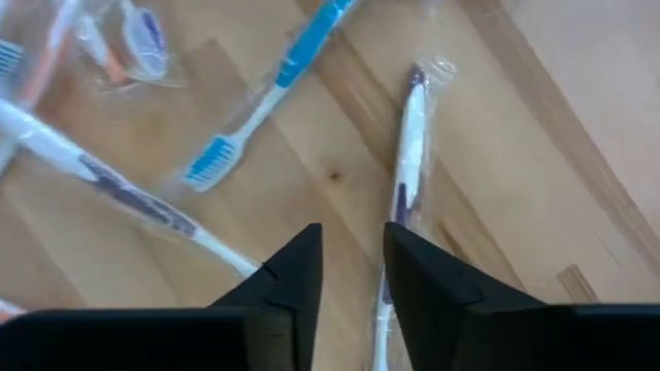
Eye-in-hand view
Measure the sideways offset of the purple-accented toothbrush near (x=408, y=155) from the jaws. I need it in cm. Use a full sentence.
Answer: To be in line with the purple-accented toothbrush near (x=408, y=155), the fingertips should slide 2.8 cm to the right.
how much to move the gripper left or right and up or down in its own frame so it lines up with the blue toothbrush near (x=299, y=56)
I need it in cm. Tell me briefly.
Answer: Go 2.4 cm to the left and 5.6 cm up.
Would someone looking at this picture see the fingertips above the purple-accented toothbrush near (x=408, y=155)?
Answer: No.
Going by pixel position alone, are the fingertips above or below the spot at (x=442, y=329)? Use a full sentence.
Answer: The fingertips appear above the spot at (x=442, y=329) in the picture.
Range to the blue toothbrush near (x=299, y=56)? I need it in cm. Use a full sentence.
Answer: Judging by eye, the blue toothbrush near (x=299, y=56) is 15.8 cm from the camera.
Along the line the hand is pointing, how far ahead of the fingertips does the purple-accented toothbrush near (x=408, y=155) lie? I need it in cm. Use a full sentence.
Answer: The fingertips would draw even with the purple-accented toothbrush near (x=408, y=155) after a forward move of 6.3 cm.
